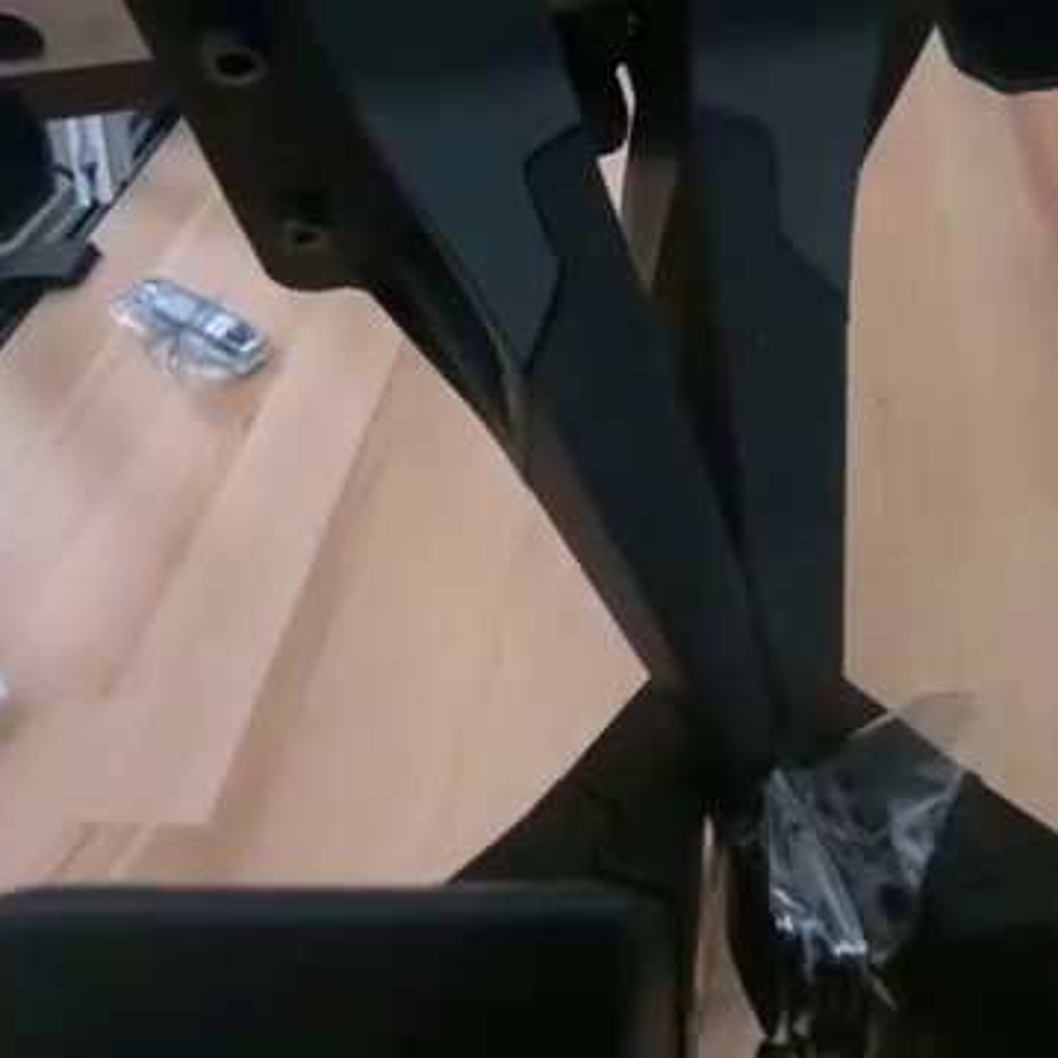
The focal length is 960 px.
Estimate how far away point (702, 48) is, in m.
0.08
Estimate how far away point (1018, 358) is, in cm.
25.0
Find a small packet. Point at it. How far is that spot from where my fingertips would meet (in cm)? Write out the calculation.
Where the fingertips would meet: pixel (760, 696), depth: about 10.9 cm
Small packet: pixel (207, 346), depth: about 33.9 cm
Forward = object depth - fingertip depth = 33.9 - 10.9 = 23.0 cm
Right of the fingertips: about -17.4 cm
Down from the fingertips: about -8.5 cm
Total distance = sqrt(forward^2 + right^2 + down^2) = sqrt(23.0^2 + (-17.4)^2 + (-8.5)^2) = 30.1 cm
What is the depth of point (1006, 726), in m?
0.19
